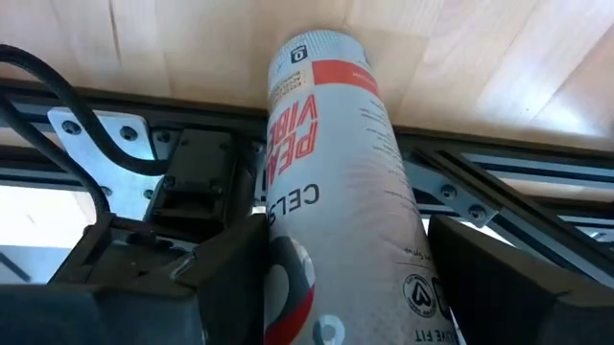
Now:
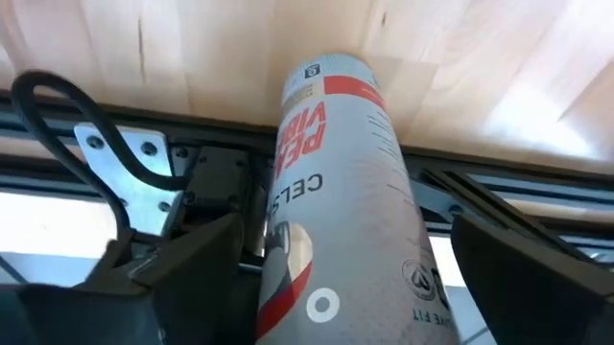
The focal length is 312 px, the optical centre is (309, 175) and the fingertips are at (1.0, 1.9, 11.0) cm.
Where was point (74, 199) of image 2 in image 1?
[54, 189]
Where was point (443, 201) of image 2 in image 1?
[436, 182]
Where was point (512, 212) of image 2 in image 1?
[508, 191]
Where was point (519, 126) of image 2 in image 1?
[513, 104]
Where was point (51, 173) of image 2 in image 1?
[27, 162]
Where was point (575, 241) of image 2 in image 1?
[573, 221]
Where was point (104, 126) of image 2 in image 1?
[81, 112]
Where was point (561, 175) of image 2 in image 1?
[555, 152]
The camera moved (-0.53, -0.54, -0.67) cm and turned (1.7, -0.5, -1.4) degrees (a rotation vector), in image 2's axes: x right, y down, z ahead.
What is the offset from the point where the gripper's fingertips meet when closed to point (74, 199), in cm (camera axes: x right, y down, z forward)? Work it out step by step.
Same point in image 1: (54, 189)
Lens distortion: small
Corrected for the turn = (54, 189) rotated by (-1.7, 0.5, 1.4) degrees = (58, 192)
Shift in x = 58 − 74 = -16 px
Pixels from centre = 58 − 309 = -251 px
Depth = (focal length × move right − pixels from centre × move ahead) / shift = (312 × (-0.53) − (-251) × (-0.67)) / (-16) = (-165.36 − 168.17) / (-16) = -333.53 / (-16) = 20.8 cm
Right of the camera ≈ -15.9 cm
Down from the camera ≈ 1.6 cm
From the fingertips = (right, down, depth) − fingertips = (-15.9, 1.6, 20.8) − (1.0, 1.9, 11.0) = (-16.9, -0.3, 9.8) cm
Is that point where the fingertips would close? no
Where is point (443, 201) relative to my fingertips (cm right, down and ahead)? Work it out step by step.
Same point in image 1: (436, 182)
Lens distortion: small
Corrected for the turn = (436, 182) rotated by (-1.7, 0.5, 1.4) degrees = (439, 194)
Shift in y = 194 − 201 = -7 px, too small to triangulate
Estimated depth ≈ 19.2 cm
Right of the camera = (x − centre x) × depth / focal length = (443 − 309) × 19.2 / 312 = 8.2 cm
Down from the camera = (y − centre y) × depth / focal length = (201 − 175) × 19.2 / 312 = 1.6 cm
From the fingertips = (right, down, depth) − fingertips = (8.2, 1.6, 19.2) − (1.0, 1.9, 11.0) = (7.2, -0.3, 8.2) cm
Is that point where the fingertips would close? no
